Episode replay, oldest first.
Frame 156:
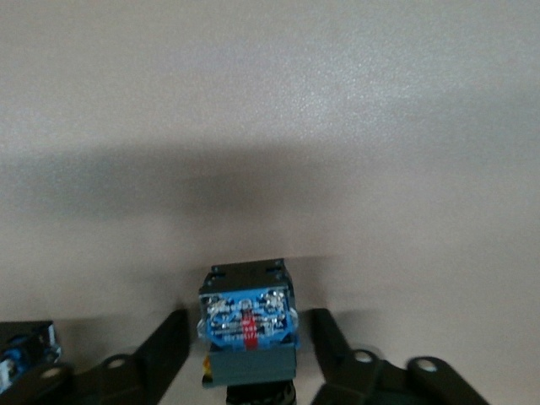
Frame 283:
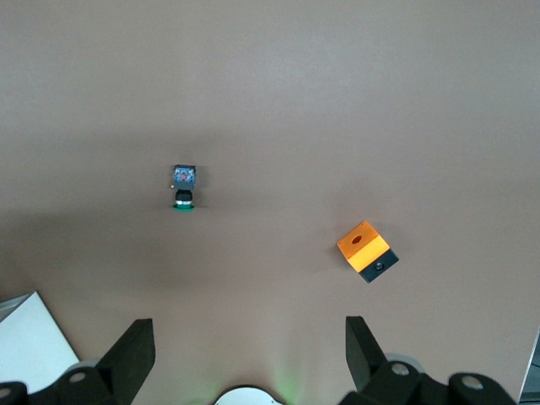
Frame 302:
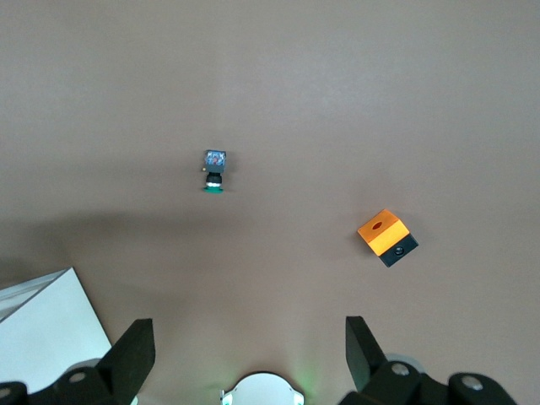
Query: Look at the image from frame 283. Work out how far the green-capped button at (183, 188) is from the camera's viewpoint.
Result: 560 millimetres
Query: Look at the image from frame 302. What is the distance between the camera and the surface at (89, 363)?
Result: 632 millimetres
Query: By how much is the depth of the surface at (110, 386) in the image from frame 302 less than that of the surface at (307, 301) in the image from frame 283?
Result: 566 millimetres
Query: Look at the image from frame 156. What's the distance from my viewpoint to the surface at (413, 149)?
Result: 135 millimetres
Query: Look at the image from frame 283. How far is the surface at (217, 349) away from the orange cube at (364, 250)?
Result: 387 millimetres
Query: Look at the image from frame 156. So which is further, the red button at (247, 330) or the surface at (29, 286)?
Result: the surface at (29, 286)
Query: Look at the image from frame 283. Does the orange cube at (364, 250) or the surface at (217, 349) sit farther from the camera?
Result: the surface at (217, 349)
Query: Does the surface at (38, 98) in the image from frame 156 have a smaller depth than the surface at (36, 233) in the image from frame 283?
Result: yep
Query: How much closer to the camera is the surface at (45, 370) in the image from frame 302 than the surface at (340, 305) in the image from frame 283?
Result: 162 millimetres
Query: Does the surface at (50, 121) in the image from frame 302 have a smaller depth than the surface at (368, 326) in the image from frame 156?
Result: nope
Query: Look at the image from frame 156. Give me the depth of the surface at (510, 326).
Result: 152 millimetres
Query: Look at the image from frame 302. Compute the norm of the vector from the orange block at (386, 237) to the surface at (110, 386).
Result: 547 millimetres
